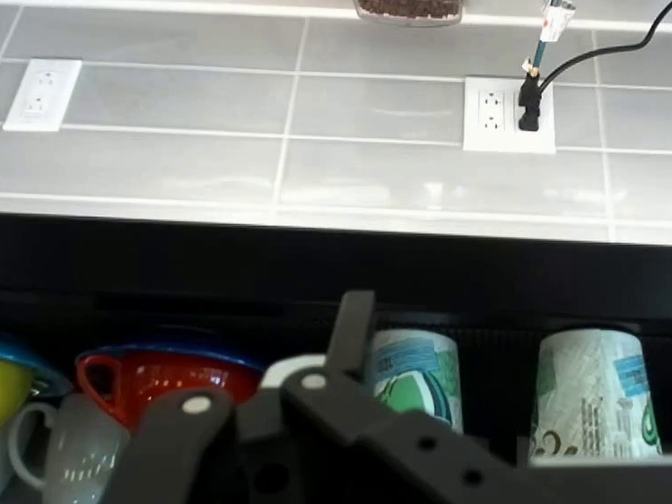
Q1. the camera and the bottom shelf near (427, 267) more than 0.6 m apart?
A1. nope

Q2. Point (388, 173) — depth in m? No need to be exact.
A2. approximately 0.82 m

Q3. How far is it from the bottom shelf near (427, 267) over to point (39, 262) in m? No need to be exact.
A3. approximately 0.22 m

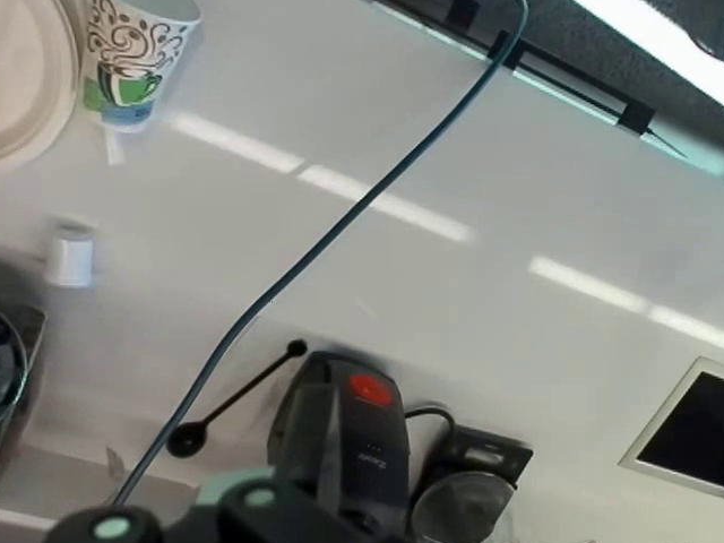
Q4. the camera and the black square inset near (710, 434) more than 0.5 m apart?
A4. yep

Q5. The coffee grinder near (370, 445) — depth in m? No need to be exact.
A5. approximately 0.81 m

Q6. How far is it from the coffee grinder near (370, 445) over to the black square inset near (710, 434) in m? No need to be exact.
A6. approximately 0.53 m

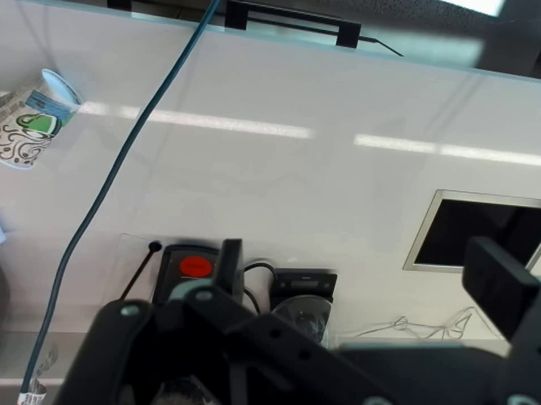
Q7. the camera and the tabletop near (264, 179) more than 0.42 m apart?
A7. yep

Q8. Point (140, 104) — depth in m? No need to be exact.
A8. approximately 0.60 m

Q9. How far is it from the tabletop near (264, 179) over to point (16, 368) in m? No need to be exact.
A9. approximately 0.55 m

